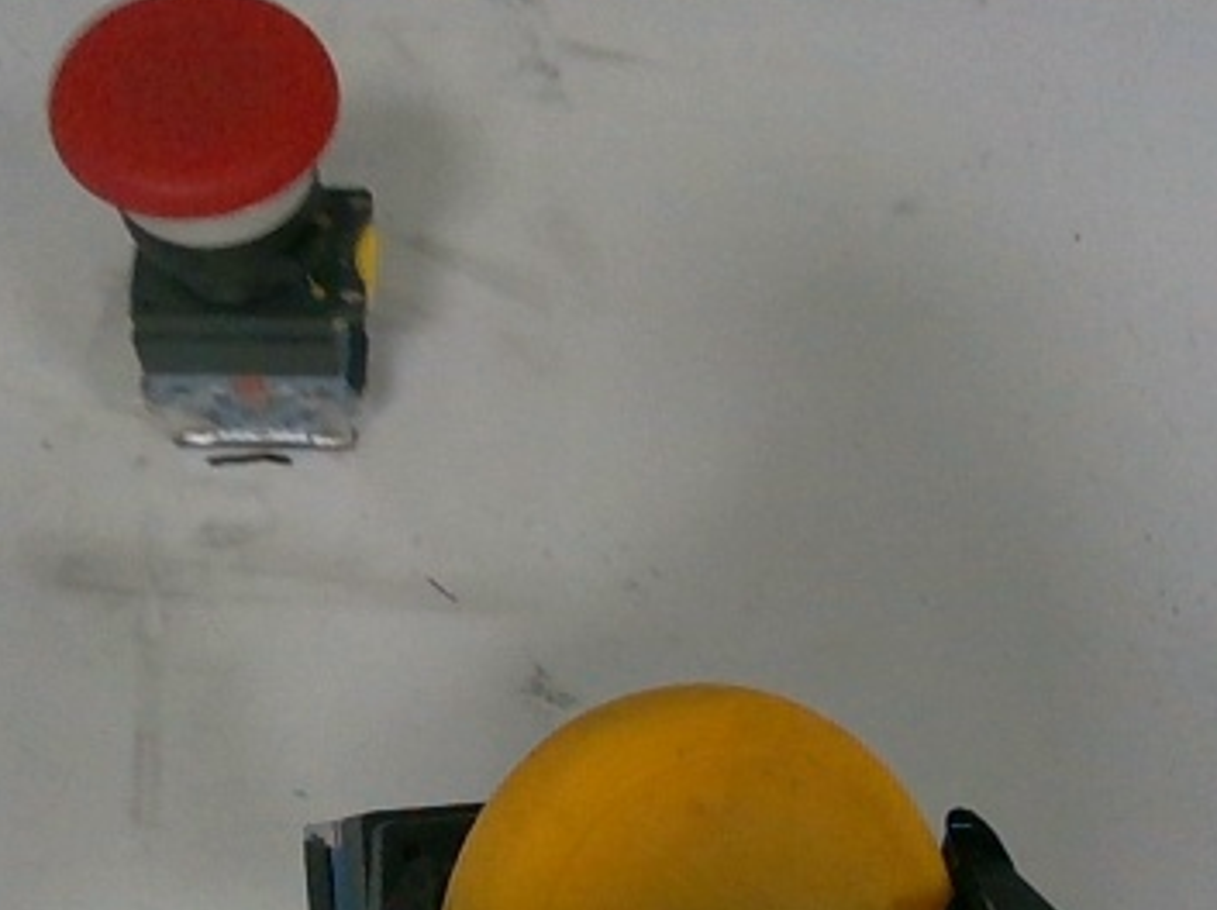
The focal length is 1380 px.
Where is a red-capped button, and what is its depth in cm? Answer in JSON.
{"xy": [198, 98], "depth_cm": 18.0}
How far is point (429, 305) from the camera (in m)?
0.256
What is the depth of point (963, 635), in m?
0.233
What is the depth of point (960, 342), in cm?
25.6
